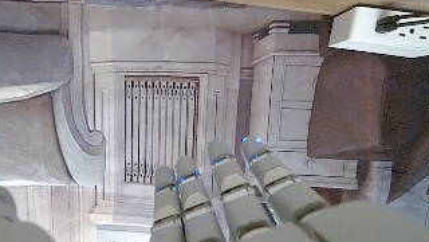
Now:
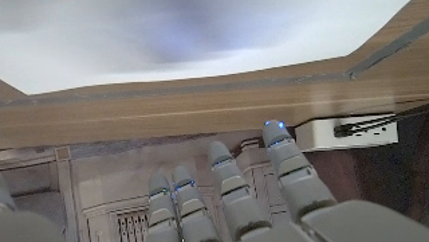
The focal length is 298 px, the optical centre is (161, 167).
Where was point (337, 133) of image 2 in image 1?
[379, 27]
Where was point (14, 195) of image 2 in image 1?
[21, 32]
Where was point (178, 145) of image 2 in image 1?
[201, 12]
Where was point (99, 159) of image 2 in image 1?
[114, 10]
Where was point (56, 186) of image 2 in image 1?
[65, 31]
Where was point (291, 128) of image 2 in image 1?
[330, 17]
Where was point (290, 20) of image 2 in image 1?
out of view
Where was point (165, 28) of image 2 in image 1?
out of view
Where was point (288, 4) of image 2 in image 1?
out of view
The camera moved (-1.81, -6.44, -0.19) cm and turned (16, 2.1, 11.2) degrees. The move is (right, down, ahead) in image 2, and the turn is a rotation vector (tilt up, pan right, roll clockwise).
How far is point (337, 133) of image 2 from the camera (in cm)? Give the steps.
Same point in image 1: (379, 27)
Lens distortion: small, but non-square pixels can throw off triangulation
Estimated depth ≈ 49.6 cm
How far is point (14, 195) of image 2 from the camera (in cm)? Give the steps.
Same point in image 1: (21, 32)
Lens distortion: small, but non-square pixels can throw off triangulation
Estimated depth ≈ 57.5 cm
